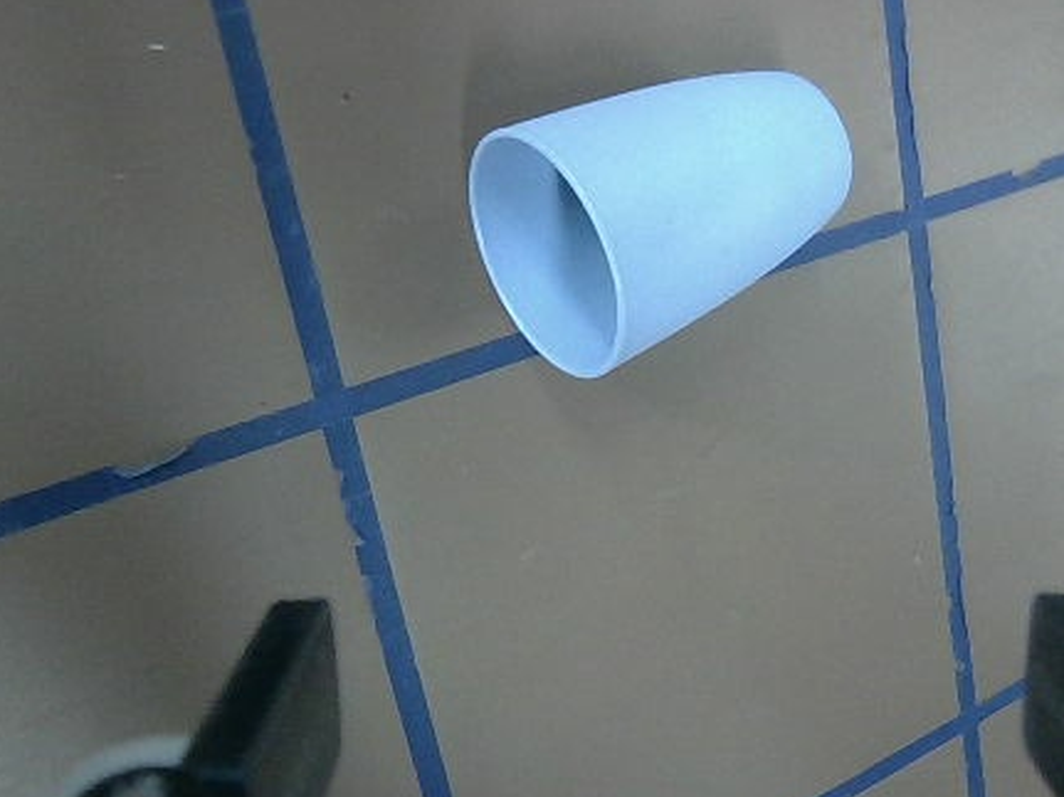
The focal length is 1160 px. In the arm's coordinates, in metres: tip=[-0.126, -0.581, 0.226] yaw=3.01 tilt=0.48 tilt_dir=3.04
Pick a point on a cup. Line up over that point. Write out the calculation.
Cup: pixel (630, 208)
Where the gripper would land: (319, 346)
Error right in the picture ≈ 0.068 m
Error up in the picture ≈ 0.044 m
Picture right, in the arm's axes = (cos(yaw), sin(yaw)) = (cos(3.01), sin(3.01)) = (-0.991, 0.131)
Picture up, in the arm's axes = (-sin(yaw), cos(yaw)) = (-0.131, -0.991)
Move = error right × picture right + error up × picture up = 0.068 × (-0.991, 0.131) + 0.044 × (-0.131, -0.991) = (-0.073, -0.035) m
New position = tip + move = (-0.126, -0.581) + (-0.073, -0.035) = (-0.199, -0.616) m
Length of the move = √((-0.073)² + (-0.035)²) = 0.081 m
Lined up before moving (within 0.02 m)? 0.081 ≥ 0.02, so no
